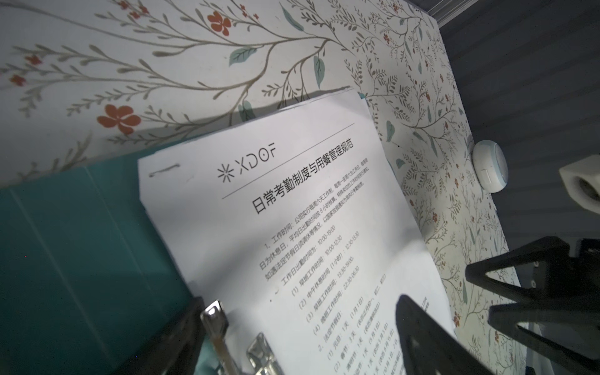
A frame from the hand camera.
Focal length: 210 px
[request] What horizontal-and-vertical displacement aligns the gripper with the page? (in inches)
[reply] left by 0.6, then up by 0.6
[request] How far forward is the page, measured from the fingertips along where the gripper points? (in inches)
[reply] 2.2
